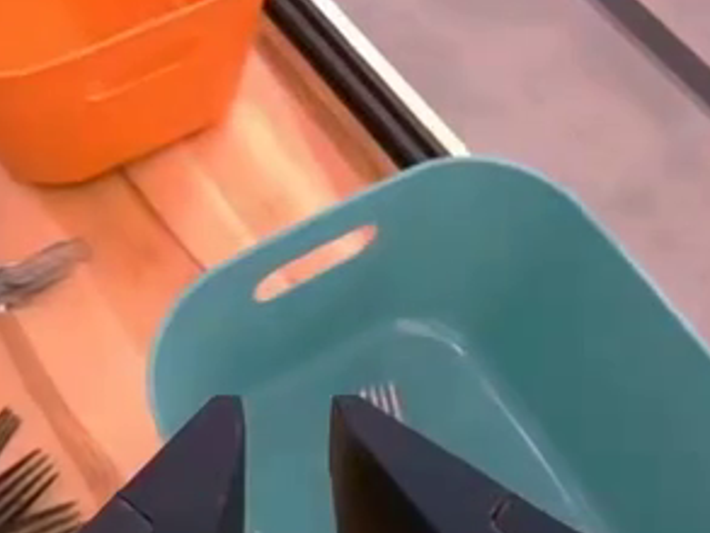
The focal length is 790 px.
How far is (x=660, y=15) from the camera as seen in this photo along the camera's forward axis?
69.78 inches

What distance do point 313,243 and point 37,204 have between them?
195 mm

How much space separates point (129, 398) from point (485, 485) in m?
0.331

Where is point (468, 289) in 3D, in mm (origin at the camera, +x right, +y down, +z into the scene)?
(52, 11, 388)

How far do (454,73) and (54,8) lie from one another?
1223 millimetres

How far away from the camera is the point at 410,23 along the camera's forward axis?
167.3 centimetres

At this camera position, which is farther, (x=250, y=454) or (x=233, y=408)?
(x=250, y=454)

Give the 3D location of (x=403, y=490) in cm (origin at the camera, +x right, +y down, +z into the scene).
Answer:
(0.5, 2.2, 7.9)

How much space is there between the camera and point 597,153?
62.48 inches

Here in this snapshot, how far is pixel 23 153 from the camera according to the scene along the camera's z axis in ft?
1.274

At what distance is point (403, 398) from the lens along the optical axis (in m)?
0.397

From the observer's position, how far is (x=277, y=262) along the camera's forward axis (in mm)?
310

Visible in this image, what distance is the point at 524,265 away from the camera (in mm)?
360

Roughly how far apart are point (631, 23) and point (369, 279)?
5.183ft

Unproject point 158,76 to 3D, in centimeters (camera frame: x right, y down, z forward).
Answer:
(-9.5, -9.2, 37.6)

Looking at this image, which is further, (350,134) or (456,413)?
(350,134)

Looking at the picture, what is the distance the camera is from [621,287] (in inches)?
12.73

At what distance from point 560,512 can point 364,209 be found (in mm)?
177

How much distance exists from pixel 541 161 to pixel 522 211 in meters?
1.260

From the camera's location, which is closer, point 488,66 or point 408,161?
point 408,161

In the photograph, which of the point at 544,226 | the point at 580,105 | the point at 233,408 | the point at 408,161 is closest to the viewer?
the point at 233,408

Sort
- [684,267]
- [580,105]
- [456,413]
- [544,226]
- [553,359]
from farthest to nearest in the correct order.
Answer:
[580,105] > [684,267] > [456,413] > [553,359] > [544,226]

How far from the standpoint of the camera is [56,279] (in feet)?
1.324
